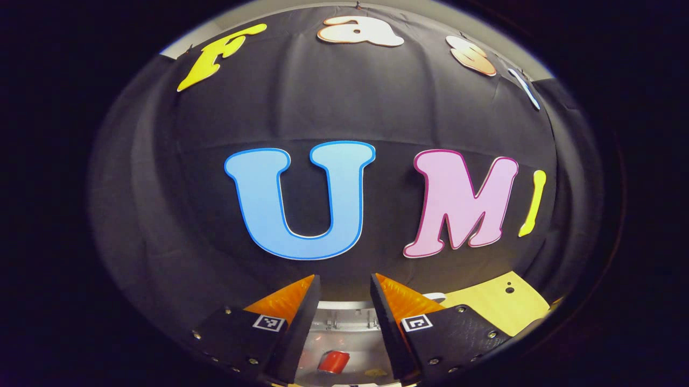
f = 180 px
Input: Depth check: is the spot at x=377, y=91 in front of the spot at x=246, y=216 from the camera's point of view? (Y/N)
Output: Y
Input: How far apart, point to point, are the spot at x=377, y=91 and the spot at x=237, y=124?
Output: about 32.3 centimeters
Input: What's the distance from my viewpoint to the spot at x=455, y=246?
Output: about 39.0 centimeters
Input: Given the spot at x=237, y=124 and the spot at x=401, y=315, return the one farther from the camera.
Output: the spot at x=237, y=124
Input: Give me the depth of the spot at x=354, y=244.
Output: about 39.3 centimeters
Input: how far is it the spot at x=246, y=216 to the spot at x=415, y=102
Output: about 49.3 centimeters
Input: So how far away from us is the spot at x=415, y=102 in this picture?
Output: about 30.2 centimeters
